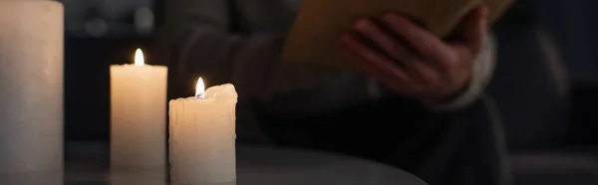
Is the breadth of the candle at (138, 116) smaller than 0.02 meters? Reply YES or NO.
NO
Along its longest axis, how long is the candle at (138, 116) in m? A rough figure will do. Reply in plain English.
Along its longest axis, the candle at (138, 116) measures 0.12 meters.
checking depth order, the sleeve at (475, 81) or the candle at (138, 116) nearer the camera? Reply in plain English.
Comparing how far the sleeve at (475, 81) and the candle at (138, 116) are from the camera, the nearer is the candle.
What's the 3D distance the candle at (138, 116) to the sleeve at (475, 81) in m? A rough figure will do. Reply in plain English.
A straight line from the candle at (138, 116) to the sleeve at (475, 81) would be 0.48 meters long.
